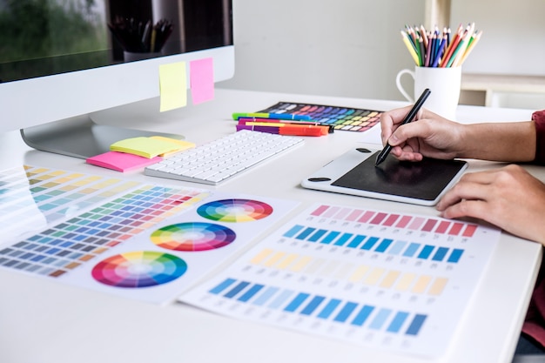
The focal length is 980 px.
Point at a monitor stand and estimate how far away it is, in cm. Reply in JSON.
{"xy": [80, 137], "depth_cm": 134.3}
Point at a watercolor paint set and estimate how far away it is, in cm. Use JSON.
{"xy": [330, 115], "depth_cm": 149.7}
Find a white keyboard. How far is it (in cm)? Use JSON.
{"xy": [223, 157], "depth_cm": 123.2}
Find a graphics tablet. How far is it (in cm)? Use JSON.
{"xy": [386, 178], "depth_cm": 114.3}
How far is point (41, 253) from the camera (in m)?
0.97
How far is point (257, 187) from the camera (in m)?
1.14
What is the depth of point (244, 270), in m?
0.93
